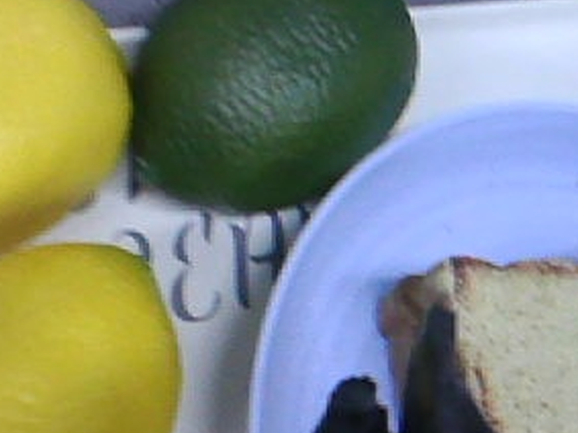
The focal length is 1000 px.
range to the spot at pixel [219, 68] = 251 mm
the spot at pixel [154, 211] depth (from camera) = 289 mm
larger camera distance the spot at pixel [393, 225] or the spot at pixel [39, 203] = the spot at pixel [393, 225]
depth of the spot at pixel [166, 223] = 288 mm
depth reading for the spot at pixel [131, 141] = 263 mm
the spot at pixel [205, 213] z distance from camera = 293 mm
